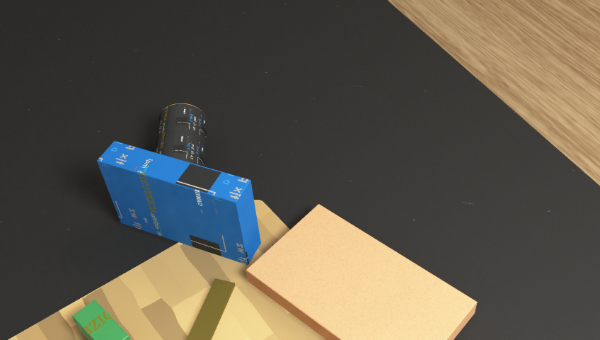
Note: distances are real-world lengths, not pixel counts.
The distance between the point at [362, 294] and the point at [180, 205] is 22.2 cm.
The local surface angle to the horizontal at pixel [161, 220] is 90°.
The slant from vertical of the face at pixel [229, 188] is 90°.
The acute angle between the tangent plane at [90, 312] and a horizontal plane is 0°.
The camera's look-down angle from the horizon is 46°.
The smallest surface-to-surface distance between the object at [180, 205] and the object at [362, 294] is 1.6 cm.
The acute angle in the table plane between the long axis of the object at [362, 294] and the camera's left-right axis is 42°.
